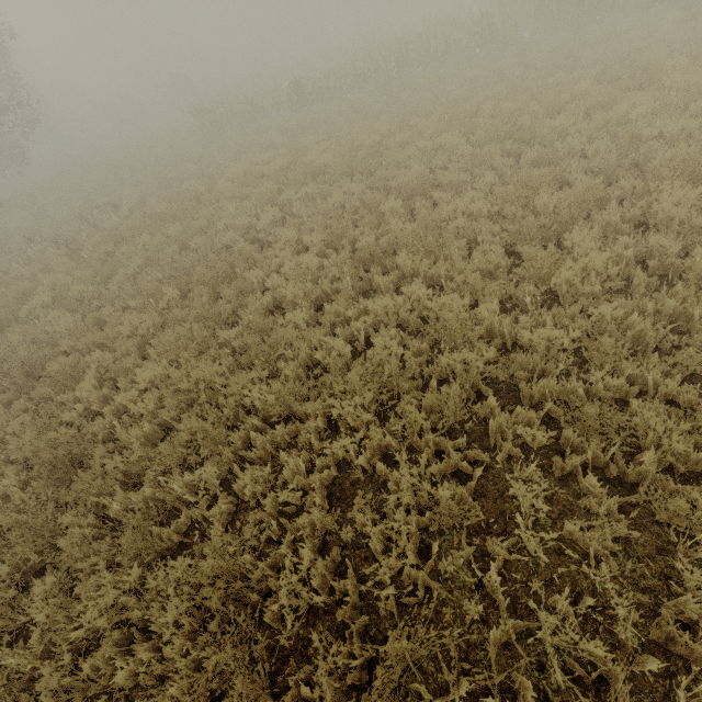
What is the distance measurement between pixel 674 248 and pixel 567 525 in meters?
4.10

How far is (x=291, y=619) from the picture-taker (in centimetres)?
291

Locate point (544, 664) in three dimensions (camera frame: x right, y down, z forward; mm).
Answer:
(1434, 2319, 2600)

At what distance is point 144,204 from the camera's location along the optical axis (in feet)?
46.9

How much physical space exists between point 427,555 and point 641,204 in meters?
6.10

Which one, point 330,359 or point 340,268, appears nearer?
point 330,359

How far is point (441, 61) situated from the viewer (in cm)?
1912

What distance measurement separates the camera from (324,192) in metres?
9.58

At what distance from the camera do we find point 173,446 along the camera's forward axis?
4680mm

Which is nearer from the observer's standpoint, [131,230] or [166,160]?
[131,230]

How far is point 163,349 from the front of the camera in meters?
6.36

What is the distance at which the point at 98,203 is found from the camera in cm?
1590

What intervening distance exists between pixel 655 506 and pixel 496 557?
1.37 meters

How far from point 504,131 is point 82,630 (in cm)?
1201

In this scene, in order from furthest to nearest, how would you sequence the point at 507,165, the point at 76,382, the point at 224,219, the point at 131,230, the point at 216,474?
the point at 131,230
the point at 224,219
the point at 507,165
the point at 76,382
the point at 216,474

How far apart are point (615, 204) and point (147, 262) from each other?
1042cm

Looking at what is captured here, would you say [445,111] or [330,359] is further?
[445,111]

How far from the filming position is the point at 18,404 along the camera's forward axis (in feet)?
21.1

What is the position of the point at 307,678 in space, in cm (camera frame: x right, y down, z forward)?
(-35, 267, 287)

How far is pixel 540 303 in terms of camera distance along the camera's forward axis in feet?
16.2

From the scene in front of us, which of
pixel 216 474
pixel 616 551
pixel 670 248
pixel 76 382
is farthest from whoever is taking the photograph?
pixel 76 382

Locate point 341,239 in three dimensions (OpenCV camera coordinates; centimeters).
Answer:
(-21, -248, 783)
